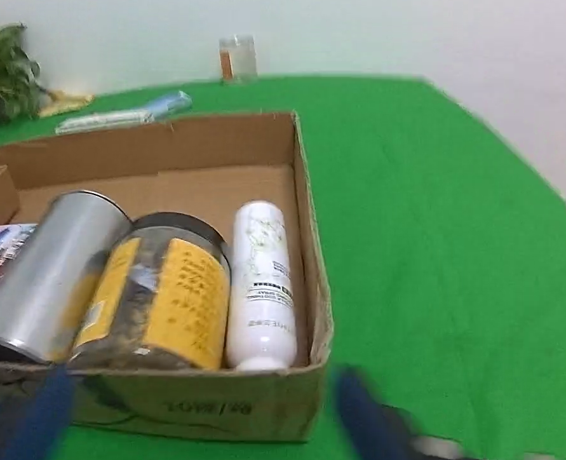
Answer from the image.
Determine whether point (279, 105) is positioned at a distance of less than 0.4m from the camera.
Nope

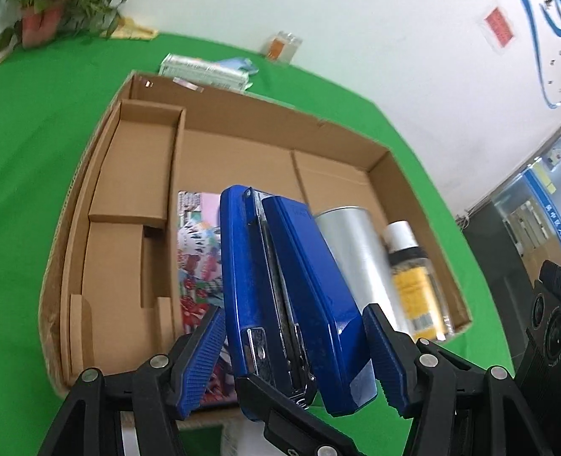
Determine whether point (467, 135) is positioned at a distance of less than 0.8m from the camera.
Nope

